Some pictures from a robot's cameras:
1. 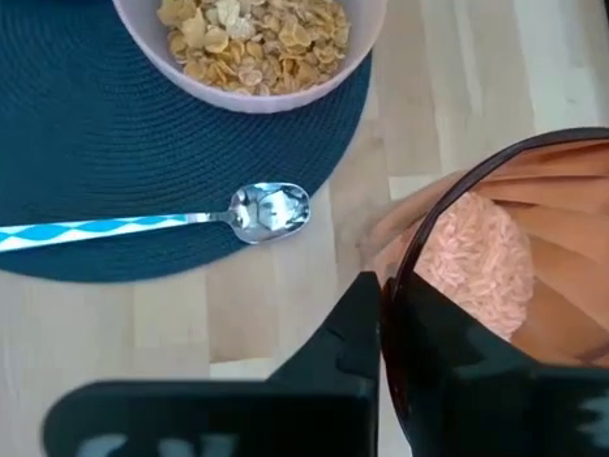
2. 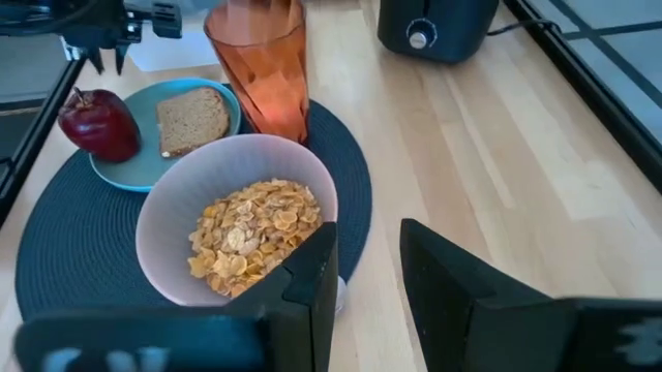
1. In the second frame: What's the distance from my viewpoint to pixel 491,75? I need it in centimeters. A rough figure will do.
47
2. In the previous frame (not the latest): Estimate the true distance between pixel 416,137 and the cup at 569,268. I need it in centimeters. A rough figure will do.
21
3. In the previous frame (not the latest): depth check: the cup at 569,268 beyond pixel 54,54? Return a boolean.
False
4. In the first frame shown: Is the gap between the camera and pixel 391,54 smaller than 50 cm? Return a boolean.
True
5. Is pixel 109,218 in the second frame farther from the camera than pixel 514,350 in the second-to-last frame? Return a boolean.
True
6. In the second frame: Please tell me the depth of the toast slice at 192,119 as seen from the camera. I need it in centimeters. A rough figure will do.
44
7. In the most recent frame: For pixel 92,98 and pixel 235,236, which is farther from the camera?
pixel 92,98
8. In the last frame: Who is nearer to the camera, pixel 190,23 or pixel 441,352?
pixel 441,352
